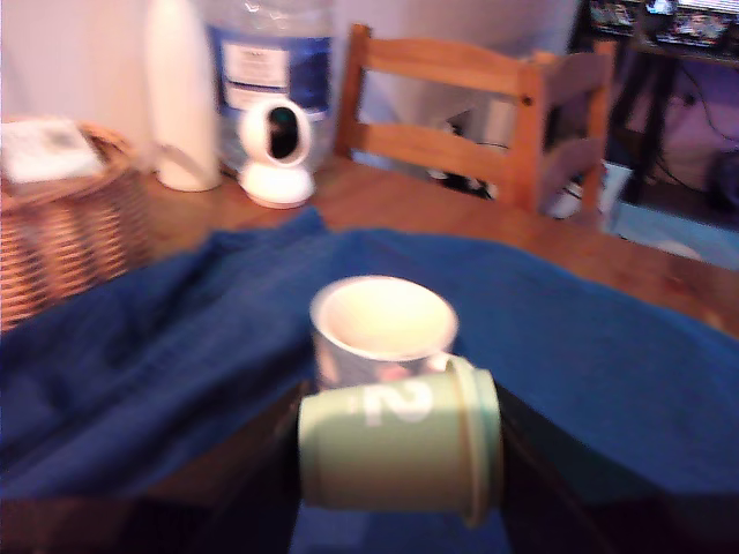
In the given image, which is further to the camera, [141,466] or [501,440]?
[141,466]

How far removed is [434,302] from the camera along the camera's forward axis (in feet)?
1.073

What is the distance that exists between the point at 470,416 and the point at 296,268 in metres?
0.307

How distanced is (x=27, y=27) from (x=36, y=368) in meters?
0.350

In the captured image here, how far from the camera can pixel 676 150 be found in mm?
3101

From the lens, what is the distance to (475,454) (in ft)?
0.351

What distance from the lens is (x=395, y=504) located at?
112 mm

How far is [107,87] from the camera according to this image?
0.565 metres

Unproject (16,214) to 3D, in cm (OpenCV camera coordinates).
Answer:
(-21.5, -4.1, 31.5)

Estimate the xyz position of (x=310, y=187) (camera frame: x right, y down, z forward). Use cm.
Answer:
(-7.6, -11.4, 62.7)

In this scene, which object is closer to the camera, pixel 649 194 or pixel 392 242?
pixel 392 242

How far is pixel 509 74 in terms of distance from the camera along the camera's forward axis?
0.695 metres

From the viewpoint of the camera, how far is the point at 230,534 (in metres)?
0.078

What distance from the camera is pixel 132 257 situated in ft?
1.312

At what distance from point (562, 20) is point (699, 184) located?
1.821 m

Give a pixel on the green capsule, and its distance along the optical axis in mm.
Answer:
[398,443], 110 mm

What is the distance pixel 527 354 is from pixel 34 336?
1.103ft

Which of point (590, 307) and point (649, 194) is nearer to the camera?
point (590, 307)
